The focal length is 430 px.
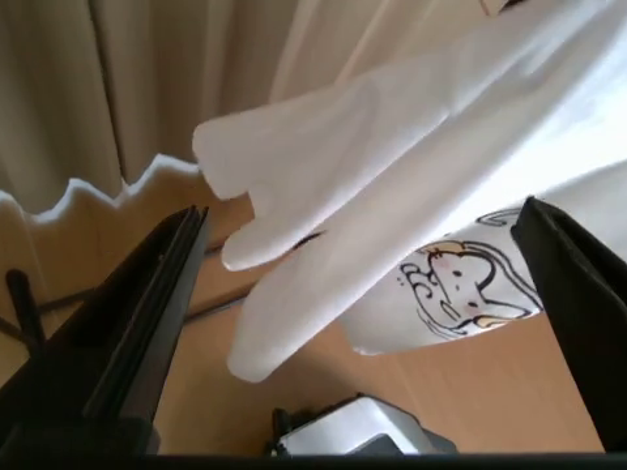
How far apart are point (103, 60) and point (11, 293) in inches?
25.45

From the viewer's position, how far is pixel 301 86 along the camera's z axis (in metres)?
1.153

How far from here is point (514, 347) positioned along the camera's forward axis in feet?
4.859

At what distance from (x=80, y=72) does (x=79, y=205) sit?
51.6cm

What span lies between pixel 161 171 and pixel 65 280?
408 mm

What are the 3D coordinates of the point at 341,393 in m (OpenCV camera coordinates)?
(0.084, 0.466, 1.239)

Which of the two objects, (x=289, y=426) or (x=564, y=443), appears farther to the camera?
(x=564, y=443)

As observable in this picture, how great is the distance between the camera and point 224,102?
3.588 ft

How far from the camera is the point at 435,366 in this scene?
1366 mm

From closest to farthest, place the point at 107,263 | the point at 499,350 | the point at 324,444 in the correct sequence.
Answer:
1. the point at 324,444
2. the point at 107,263
3. the point at 499,350

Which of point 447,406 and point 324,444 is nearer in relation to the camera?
point 324,444

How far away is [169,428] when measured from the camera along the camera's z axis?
1.072m

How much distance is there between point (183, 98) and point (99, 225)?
0.453 metres

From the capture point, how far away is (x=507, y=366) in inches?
56.88

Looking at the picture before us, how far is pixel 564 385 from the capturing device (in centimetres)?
147.0

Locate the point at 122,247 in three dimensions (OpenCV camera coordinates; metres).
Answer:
(-0.530, 0.035, 1.198)

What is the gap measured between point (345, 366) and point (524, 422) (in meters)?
0.656

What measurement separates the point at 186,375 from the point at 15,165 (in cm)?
64.6

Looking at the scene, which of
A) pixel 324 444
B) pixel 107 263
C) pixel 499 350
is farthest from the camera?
pixel 499 350

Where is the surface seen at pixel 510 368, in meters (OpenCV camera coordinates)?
(0.685, 0.467, 1.442)

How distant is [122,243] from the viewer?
47.32 inches

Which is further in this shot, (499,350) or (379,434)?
(499,350)

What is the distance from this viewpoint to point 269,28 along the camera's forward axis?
35.58 inches
